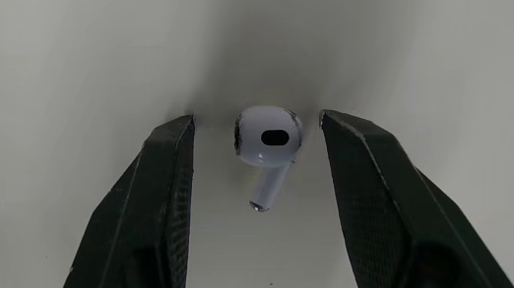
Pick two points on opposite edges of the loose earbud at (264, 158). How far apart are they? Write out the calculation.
Actual span ≈ 1.3 cm
Opposite edges: (240, 158), (294, 158)
Span in pixels = 294 - 240 = 54 px
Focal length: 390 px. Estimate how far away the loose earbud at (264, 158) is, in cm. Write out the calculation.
Depth = focal length × actual span / span in pixels = 390 × 1.3 / 54 = 9.4 cm
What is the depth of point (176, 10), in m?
0.088
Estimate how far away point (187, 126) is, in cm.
8.1
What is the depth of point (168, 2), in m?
0.087
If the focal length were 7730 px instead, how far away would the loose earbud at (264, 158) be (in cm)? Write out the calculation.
Depth = focal length × actual span / span in pixels = 7730 × 1.3 / 54 = 186.1 cm
